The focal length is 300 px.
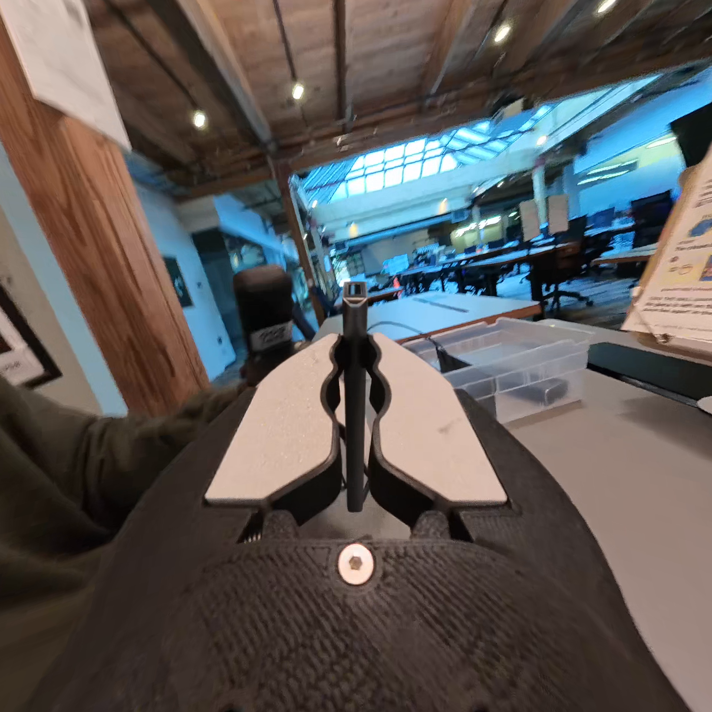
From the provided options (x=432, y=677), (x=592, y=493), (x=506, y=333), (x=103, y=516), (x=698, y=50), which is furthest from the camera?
(x=698, y=50)

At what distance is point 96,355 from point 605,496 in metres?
3.771

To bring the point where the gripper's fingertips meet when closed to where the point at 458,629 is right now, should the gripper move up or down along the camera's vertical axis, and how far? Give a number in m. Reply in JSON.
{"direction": "down", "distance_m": 0.047}

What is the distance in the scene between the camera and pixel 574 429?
14.92 inches

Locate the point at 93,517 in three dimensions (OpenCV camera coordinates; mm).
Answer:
(-295, 181, 336)

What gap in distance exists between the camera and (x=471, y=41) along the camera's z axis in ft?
12.603

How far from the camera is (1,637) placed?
0.683ft

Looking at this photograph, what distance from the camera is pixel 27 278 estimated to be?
2498mm

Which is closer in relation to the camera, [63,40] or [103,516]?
[103,516]

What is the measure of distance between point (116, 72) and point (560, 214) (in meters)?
4.529

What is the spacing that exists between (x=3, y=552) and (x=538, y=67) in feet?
22.738

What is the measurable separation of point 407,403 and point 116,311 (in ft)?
3.183

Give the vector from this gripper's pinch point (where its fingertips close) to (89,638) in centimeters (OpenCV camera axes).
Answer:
(-4.0, 5.0, -10.0)

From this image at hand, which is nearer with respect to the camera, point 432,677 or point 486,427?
point 432,677

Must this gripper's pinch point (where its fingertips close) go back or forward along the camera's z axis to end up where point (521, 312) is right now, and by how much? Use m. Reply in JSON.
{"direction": "forward", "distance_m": 0.740}

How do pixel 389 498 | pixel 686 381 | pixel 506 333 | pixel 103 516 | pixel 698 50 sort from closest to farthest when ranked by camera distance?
pixel 389 498
pixel 103 516
pixel 686 381
pixel 506 333
pixel 698 50

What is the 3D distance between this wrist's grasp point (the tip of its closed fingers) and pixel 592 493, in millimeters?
298

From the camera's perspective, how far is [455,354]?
23.79 inches

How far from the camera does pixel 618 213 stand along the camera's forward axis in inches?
195.27

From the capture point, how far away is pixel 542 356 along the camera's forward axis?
399 mm

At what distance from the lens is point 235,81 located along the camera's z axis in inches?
123.05

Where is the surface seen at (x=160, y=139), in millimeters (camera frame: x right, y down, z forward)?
(-2510, -2766, 3825)

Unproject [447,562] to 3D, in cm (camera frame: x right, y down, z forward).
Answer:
(1.5, 3.5, 5.0)

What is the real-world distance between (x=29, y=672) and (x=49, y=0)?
4.233 ft

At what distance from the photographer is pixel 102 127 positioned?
2.604 feet

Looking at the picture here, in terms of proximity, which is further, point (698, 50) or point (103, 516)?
point (698, 50)

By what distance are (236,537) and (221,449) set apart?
0.077ft
